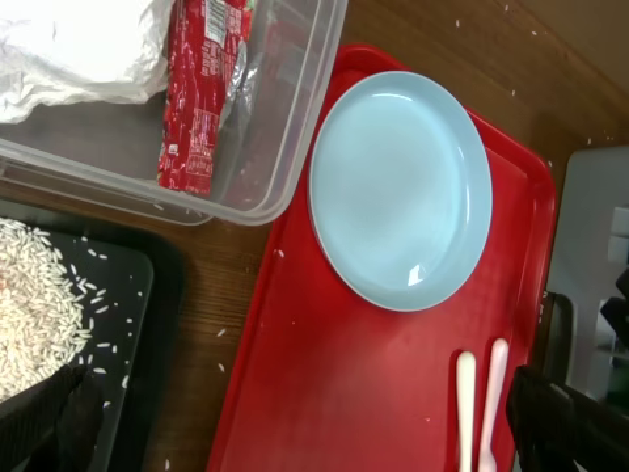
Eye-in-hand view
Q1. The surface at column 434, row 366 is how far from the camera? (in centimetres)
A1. 36.9 centimetres from the camera.

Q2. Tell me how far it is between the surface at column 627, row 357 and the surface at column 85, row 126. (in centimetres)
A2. My estimate is 47.3 centimetres.

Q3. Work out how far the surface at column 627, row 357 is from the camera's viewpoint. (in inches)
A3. Depth: 15.3 inches.

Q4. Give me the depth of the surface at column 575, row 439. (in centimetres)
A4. It's 7.2 centimetres away.

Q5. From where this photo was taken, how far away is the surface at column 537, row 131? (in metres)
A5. Around 0.452 metres.

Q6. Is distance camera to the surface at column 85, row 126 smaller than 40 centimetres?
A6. Yep

